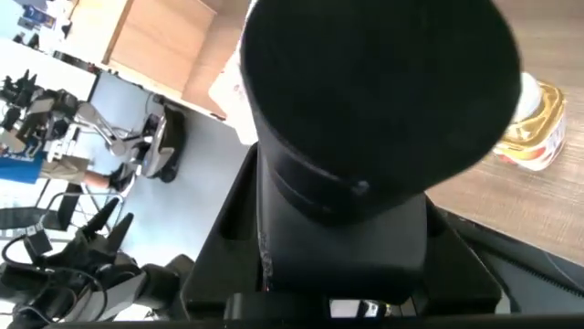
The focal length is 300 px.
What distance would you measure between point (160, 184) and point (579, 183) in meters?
2.75

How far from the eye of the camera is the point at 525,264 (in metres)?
0.89

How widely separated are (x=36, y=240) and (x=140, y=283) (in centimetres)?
19.1

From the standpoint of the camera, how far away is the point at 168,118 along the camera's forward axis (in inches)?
97.65

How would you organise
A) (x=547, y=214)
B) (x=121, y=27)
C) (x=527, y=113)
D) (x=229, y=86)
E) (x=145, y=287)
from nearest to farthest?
(x=527, y=113), (x=547, y=214), (x=145, y=287), (x=229, y=86), (x=121, y=27)

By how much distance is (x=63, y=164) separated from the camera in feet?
9.36

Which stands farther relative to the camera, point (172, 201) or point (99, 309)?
point (172, 201)

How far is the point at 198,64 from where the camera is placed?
1.06m

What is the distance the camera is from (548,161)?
12.64 inches

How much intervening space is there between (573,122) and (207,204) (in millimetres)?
1992

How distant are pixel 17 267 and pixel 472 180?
70.1cm

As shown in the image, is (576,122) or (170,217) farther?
(170,217)

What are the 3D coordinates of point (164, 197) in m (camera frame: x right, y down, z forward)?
(-1.070, 0.295, 2.520)

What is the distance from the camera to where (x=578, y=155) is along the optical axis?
336mm

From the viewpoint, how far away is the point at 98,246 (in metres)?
0.54

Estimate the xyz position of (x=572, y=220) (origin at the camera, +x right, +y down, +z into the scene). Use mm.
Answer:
(310, 64, 326)

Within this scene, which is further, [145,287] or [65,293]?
[145,287]

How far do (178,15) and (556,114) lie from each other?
3.441ft

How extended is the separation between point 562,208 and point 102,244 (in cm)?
69.9

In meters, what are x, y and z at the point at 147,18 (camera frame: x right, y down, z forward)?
(-0.455, -0.456, 0.937)

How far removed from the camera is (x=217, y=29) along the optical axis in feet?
3.37

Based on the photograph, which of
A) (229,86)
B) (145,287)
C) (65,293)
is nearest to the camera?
(65,293)

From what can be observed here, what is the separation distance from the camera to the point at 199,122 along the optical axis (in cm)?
247.3
